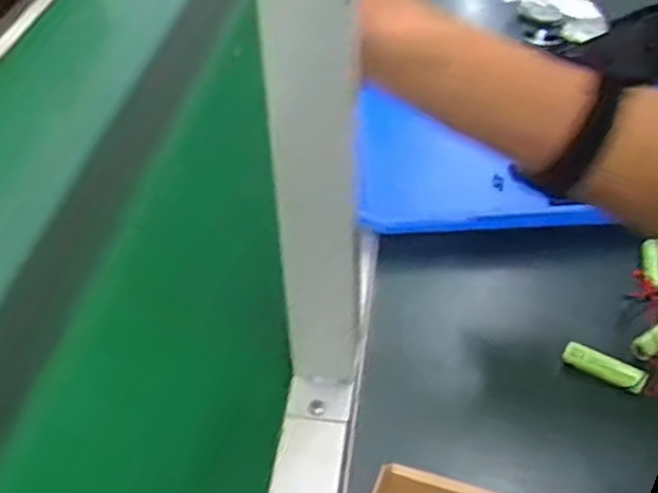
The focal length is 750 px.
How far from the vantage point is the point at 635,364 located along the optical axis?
0.503 meters

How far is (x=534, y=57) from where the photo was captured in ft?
1.372

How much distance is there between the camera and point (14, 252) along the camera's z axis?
1.101m

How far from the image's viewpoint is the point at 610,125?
17.22 inches

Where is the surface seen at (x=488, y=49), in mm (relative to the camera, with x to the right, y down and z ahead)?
(87, -107, 411)

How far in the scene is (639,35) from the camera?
687mm

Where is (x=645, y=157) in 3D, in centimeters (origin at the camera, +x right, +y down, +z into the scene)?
(18.5, -5.2, 44.5)

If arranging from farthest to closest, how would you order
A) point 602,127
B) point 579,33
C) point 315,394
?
1. point 579,33
2. point 315,394
3. point 602,127

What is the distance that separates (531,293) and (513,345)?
4.4cm

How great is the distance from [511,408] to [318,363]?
0.196 metres

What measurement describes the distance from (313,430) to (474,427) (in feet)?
0.618

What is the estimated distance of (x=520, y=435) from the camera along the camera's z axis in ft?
1.977

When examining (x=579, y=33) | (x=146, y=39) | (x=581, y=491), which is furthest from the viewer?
(x=146, y=39)

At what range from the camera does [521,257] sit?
1.979 feet

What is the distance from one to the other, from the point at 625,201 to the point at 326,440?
233 millimetres

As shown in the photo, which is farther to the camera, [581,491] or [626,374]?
[581,491]

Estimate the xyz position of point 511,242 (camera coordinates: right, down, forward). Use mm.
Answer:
(144, -3, 602)

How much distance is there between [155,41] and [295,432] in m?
0.828

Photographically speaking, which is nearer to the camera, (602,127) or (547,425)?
(602,127)

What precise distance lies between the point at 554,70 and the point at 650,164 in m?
0.085

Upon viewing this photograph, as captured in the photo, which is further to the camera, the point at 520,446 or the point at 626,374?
the point at 520,446

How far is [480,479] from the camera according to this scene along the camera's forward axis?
23.44 inches

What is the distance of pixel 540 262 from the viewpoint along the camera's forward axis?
23.71 inches
